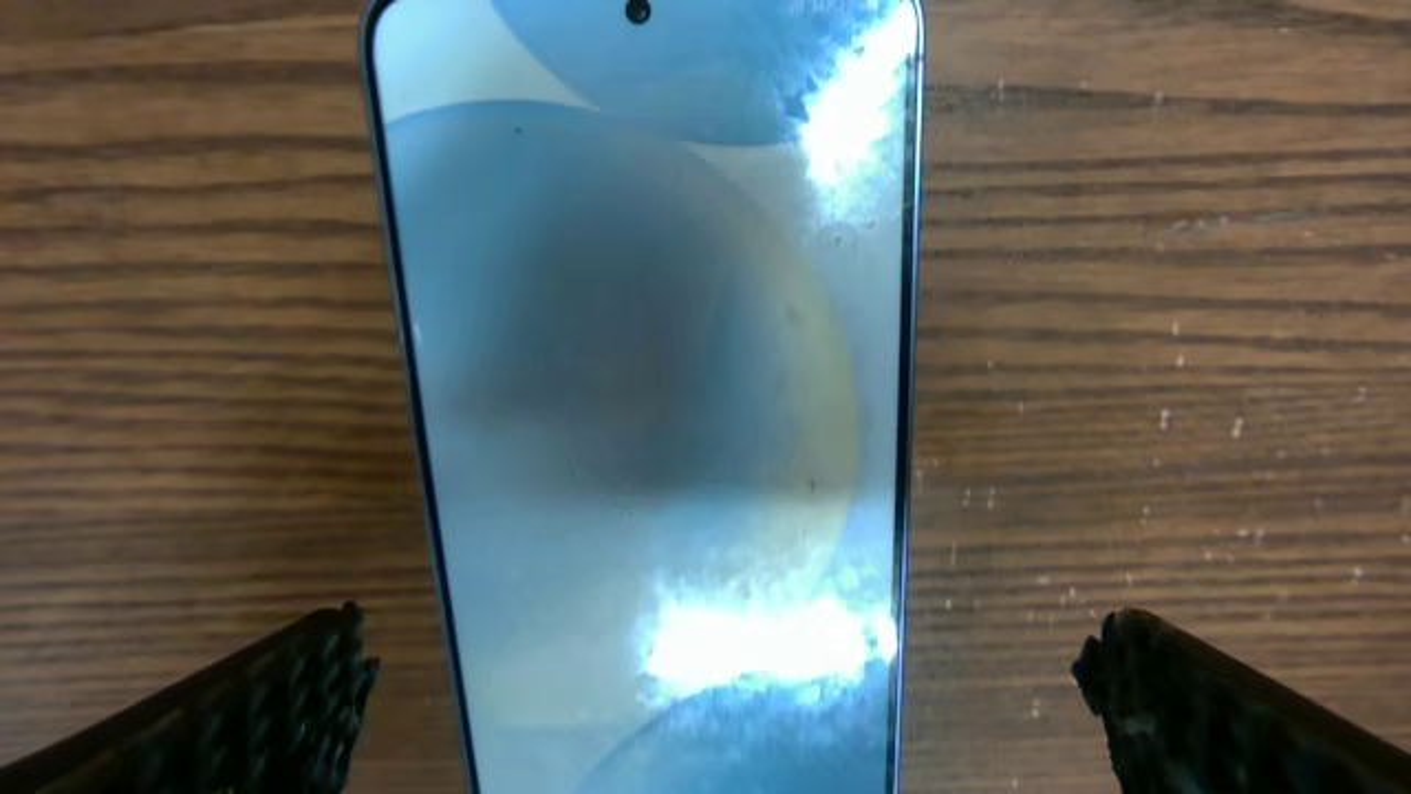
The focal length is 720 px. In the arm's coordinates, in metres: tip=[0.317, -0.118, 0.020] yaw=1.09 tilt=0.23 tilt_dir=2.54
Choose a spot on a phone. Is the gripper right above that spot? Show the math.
Phone: pixel (649, 173)
Going straight down, the gripper lands at: (697, 559)
Offset right in the picture ≈ -0.008 m
Offset up in the picture ≈ 0.063 m
Picture right, in the arm's axes = (cos(yaw), sin(yaw)) = (cos(1.09), sin(1.09)) = (0.462, 0.887)
Picture up, in the arm's axes = (-sin(yaw), cos(yaw)) = (-0.887, 0.462)
Move = offset right * picture right + offset up * picture up = -0.008 * (0.462, 0.887) + 0.063 * (-0.887, 0.462) = (-0.060, 0.022) m
Target = tip + move = (0.317, -0.118) + (-0.060, 0.022) = (0.257, -0.096) m
Length of the move = sqrt((-0.060)^2 + 0.022^2) = 0.064 m
Lined up (within 0.02 m)? 0.064 >= 0.02, so no
